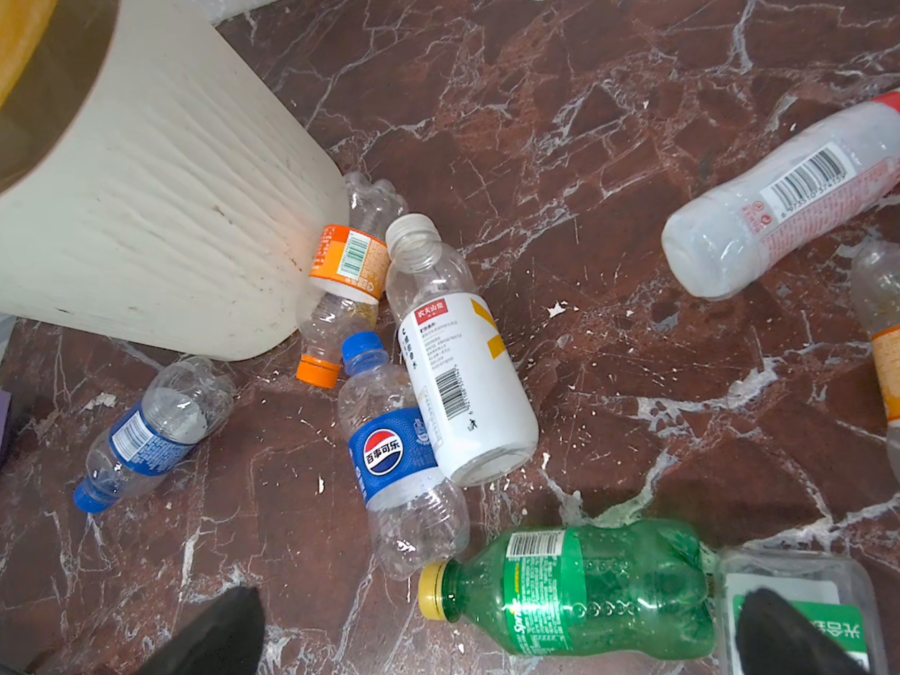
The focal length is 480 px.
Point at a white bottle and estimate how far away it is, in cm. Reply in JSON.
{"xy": [823, 178], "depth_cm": 25.8}
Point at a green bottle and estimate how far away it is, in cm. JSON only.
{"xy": [579, 590], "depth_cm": 24.4}
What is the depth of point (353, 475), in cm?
37.6
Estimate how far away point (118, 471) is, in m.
0.398
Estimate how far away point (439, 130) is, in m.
0.441
